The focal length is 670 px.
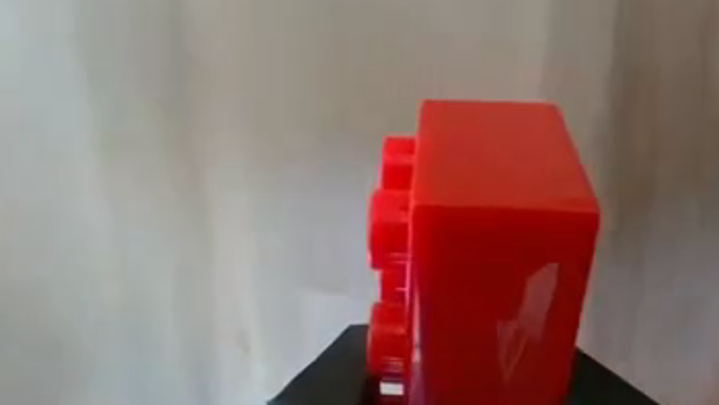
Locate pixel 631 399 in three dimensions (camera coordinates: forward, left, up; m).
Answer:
(0.076, -0.032, -0.023)

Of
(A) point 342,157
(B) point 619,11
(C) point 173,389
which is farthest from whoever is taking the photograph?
(C) point 173,389

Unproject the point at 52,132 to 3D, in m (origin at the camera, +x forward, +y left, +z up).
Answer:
(0.146, 0.066, 0.015)

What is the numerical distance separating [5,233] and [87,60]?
52 millimetres

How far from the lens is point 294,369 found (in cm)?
15.2

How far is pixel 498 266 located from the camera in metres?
0.069

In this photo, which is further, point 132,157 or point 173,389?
point 173,389

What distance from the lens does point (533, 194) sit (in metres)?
0.070

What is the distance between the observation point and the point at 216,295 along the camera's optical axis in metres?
0.151

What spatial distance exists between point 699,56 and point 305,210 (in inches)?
3.03

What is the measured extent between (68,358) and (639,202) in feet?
0.462

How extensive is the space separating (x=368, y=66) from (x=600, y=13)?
0.133 ft

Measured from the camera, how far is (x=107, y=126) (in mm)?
142

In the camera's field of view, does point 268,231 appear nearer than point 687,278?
No

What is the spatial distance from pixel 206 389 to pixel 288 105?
7.6cm

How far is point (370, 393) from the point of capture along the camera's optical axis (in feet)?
0.266

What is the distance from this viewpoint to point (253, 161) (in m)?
0.136

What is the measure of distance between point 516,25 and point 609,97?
0.79 inches

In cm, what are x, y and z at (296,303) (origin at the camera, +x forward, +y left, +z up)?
(14.6, 1.4, -2.2)

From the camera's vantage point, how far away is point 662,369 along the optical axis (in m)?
0.128

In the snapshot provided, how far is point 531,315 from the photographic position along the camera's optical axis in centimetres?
7.1

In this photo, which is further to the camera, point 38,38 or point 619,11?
point 38,38

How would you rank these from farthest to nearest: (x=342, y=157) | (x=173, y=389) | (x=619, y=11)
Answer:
(x=173, y=389)
(x=342, y=157)
(x=619, y=11)
